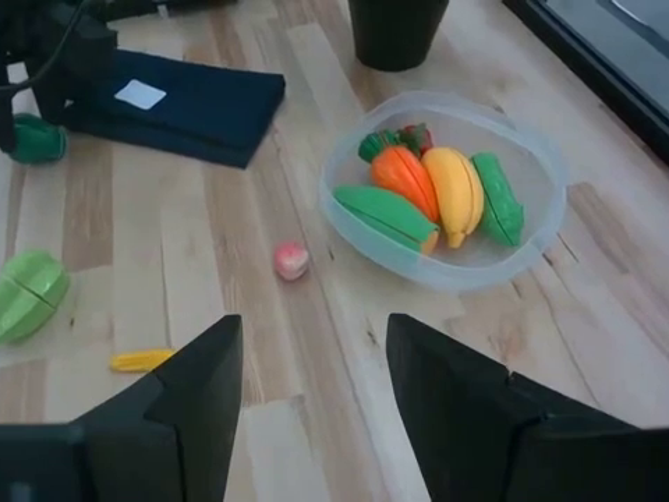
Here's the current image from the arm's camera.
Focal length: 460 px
**find the forward offset of the yellow banana @ (456, 188) from the fingertips along the gripper's axis
(Unit: inches) A rough figure will do.**
Around 10 inches.

**The orange carrot @ (404, 179): how far in front of the fingers, along the direction the hand points? (Unit: inches) A rough figure will do.**
Around 10 inches.

**How far should the hand move laterally to line up with the yellow banana @ (456, 188)? (Unit: inches) A rough figure will do.**
Right 5 inches.

